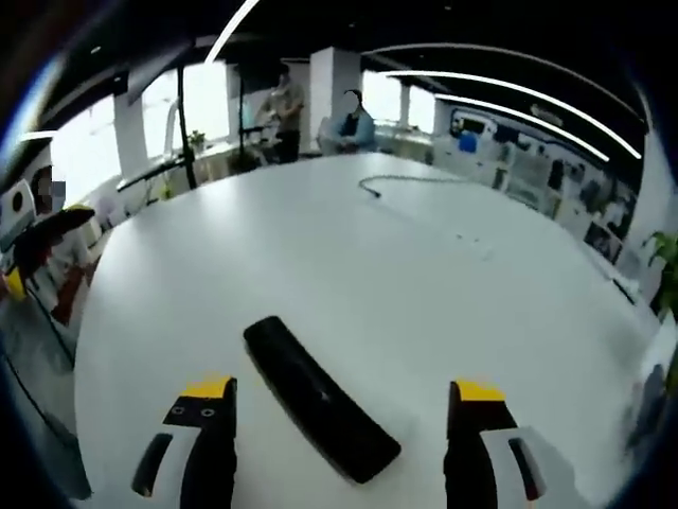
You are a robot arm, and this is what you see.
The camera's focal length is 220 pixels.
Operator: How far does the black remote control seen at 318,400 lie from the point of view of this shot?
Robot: The camera is separated from the black remote control seen at 318,400 by 0.131 meters.
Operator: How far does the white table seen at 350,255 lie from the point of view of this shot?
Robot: The camera is separated from the white table seen at 350,255 by 0.286 meters.
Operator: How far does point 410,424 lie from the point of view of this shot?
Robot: The camera is separated from point 410,424 by 0.128 meters.
